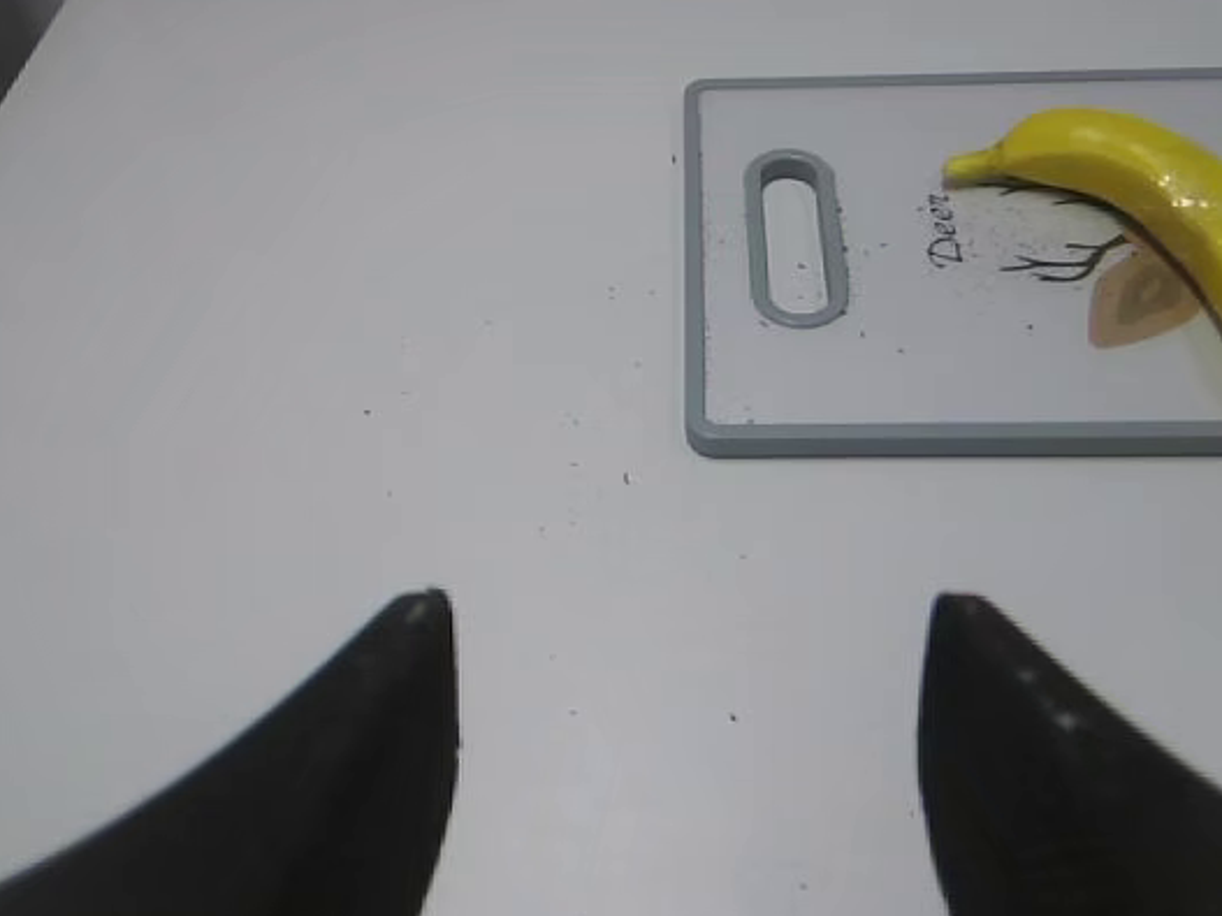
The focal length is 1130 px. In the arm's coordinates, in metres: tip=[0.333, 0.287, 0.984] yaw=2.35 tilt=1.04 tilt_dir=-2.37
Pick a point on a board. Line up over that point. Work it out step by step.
Board: pixel (849, 379)
Going straight down, the gripper lands: below the picture
Error right in the picture ≈ 0.069 m
Error up in the picture ≈ 0.222 m
Picture right, in the arm's axes = (cos(yaw), sin(yaw)) = (cos(2.35), sin(2.35)) = (-0.703, 0.711)
Picture up, in the arm's axes = (-sin(yaw), cos(yaw)) = (-0.711, -0.703)
Move = error right × picture right + error up × picture up = 0.069 × (-0.703, 0.711) + 0.222 × (-0.711, -0.703) = (-0.206, -0.107) m
Target = tip + move = (0.333, 0.287) + (-0.206, -0.107) = (0.127, 0.180) m
Distance to move = √((-0.206)² + (-0.107)²) = 0.232 m
Lined up to begin with (within 0.02 m)? 0.232 ≥ 0.02, so no
